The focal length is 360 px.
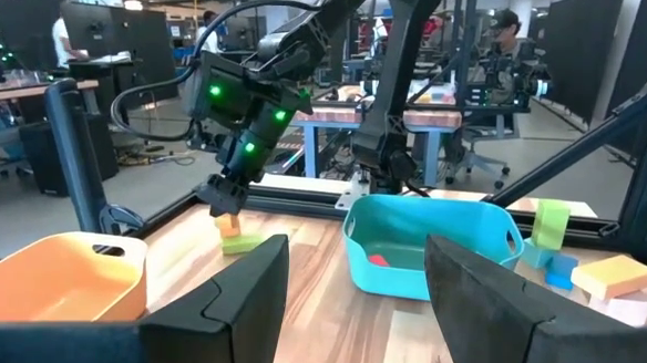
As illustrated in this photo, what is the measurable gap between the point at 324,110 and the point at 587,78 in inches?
135.10

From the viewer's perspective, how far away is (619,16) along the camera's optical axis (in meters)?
3.309

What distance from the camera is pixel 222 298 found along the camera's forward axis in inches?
2.57

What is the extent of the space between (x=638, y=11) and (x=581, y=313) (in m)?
4.383

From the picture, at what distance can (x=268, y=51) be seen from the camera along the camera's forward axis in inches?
17.05

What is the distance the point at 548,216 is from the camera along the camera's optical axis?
46.0cm

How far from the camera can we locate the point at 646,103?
440 millimetres

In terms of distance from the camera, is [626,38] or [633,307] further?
[626,38]

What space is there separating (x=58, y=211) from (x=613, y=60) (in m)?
5.016

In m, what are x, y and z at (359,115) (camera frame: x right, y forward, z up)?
(0.163, 1.628, 0.296)

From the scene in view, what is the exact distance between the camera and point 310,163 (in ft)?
5.718

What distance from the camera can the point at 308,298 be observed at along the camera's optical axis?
0.438 metres

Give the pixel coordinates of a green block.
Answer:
(240,245)

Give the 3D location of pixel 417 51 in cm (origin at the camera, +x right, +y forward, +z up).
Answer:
(14.0, 53.6, 19.4)

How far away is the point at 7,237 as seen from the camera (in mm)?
2325

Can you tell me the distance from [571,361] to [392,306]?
15.42 inches

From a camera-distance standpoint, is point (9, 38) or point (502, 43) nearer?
point (502, 43)

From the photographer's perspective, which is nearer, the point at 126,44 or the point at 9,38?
the point at 9,38
